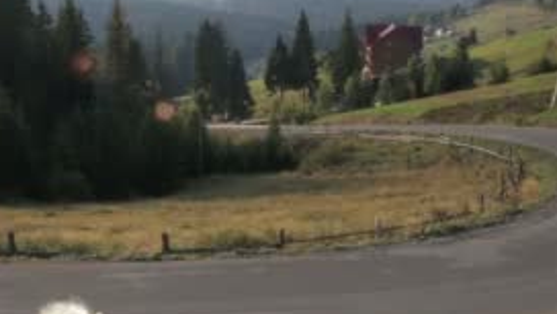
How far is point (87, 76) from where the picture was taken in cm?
5955

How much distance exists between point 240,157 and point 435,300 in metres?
45.9

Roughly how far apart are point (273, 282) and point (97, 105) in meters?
43.0

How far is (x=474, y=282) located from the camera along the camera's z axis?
17.3 meters

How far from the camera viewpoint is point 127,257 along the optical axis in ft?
61.1

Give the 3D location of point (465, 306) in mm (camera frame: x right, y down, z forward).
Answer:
(3526, 2825, 15705)

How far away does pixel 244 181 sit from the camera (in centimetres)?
5453

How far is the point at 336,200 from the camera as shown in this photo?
37.0 m

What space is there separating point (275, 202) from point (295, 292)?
23394 millimetres

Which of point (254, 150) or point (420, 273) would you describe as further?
point (254, 150)

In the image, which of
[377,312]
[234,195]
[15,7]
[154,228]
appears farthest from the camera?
[15,7]

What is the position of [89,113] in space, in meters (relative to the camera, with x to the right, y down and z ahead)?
(-12.62, -2.85, 54.49)

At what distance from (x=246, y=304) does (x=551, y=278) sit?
6947mm

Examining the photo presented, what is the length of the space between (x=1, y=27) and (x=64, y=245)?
37.5m

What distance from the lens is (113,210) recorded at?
3951 cm

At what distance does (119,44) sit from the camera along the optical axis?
7112cm

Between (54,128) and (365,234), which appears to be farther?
(54,128)

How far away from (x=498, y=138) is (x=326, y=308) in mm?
38132

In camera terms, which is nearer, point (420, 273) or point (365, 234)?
point (420, 273)

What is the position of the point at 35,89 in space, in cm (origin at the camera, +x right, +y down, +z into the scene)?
(-1613, -448, 5424)

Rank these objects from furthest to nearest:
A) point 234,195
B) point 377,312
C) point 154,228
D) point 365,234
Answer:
1. point 234,195
2. point 154,228
3. point 365,234
4. point 377,312

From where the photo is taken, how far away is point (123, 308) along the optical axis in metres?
14.8

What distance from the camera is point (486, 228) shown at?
73.7 ft
